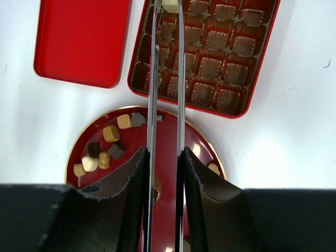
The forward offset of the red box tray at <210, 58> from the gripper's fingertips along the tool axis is 22 cm.
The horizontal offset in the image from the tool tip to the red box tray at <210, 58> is 7 cm right.
